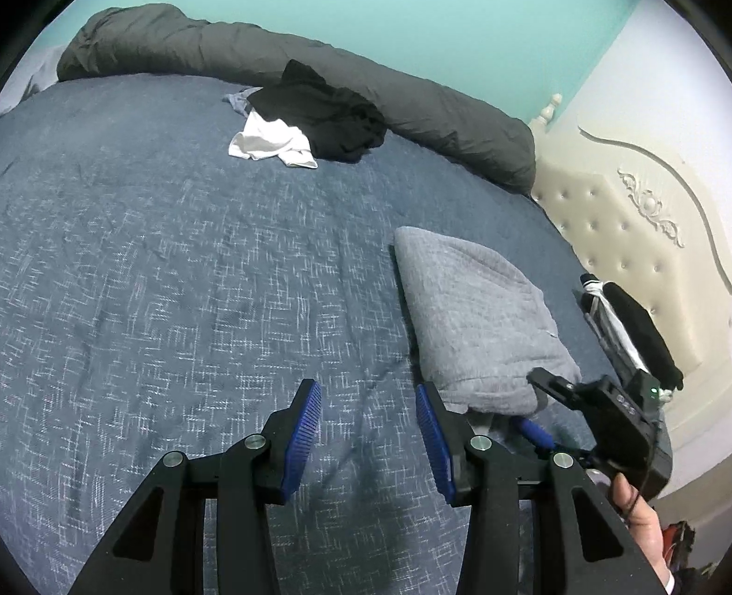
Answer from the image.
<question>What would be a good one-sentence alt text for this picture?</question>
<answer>A gripper reaches over a bed with clothes scattered on its dark blue-grey cover.</answer>
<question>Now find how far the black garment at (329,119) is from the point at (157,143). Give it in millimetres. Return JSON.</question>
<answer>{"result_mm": 339}</answer>
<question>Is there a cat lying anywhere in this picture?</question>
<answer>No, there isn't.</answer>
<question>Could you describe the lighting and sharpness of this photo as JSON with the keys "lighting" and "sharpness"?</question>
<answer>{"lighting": "bright and fairly even", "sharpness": "mostly clear"}</answer>
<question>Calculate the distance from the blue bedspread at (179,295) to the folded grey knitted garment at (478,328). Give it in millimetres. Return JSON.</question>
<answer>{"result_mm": 253}</answer>
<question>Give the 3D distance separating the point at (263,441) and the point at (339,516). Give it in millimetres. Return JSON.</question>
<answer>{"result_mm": 125}</answer>
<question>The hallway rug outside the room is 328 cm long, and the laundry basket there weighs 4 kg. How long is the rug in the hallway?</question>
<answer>328 cm</answer>
